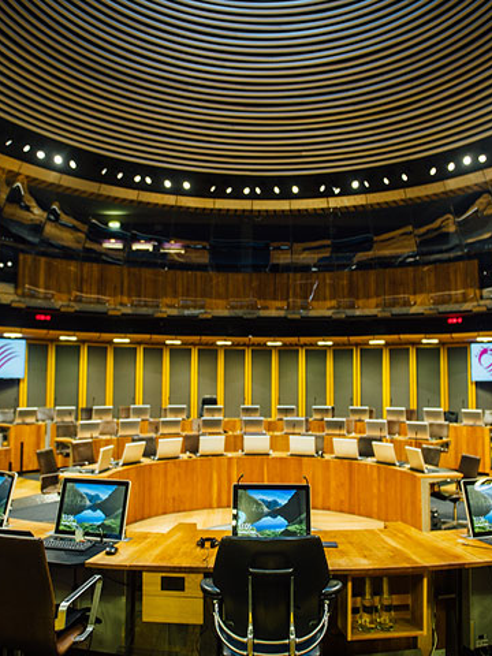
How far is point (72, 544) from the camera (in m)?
3.639
